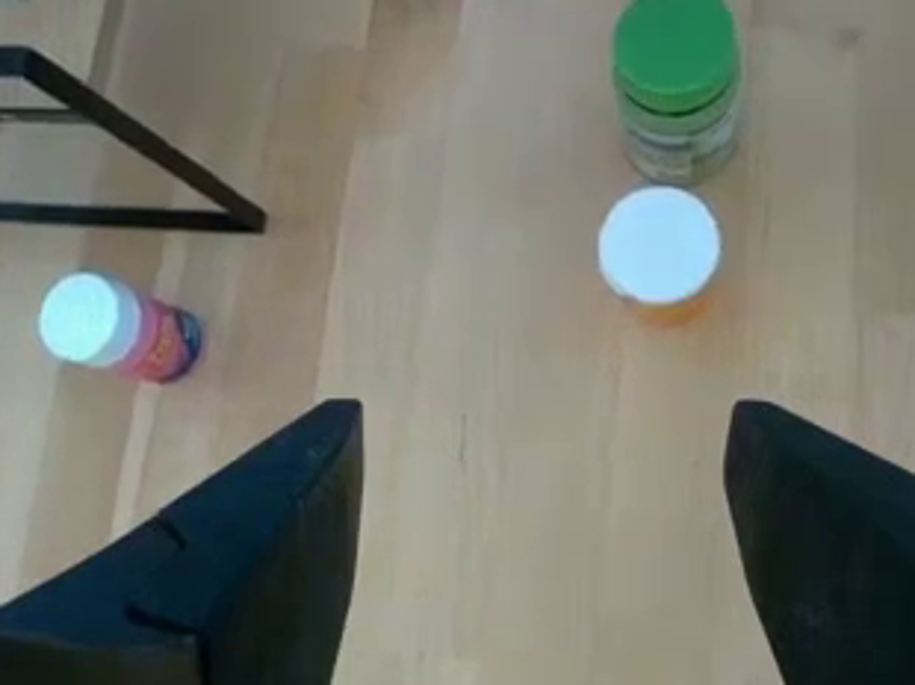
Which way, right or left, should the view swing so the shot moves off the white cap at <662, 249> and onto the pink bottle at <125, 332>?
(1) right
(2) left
(2) left
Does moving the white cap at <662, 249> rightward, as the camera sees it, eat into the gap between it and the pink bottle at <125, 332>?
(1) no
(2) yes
(1) no
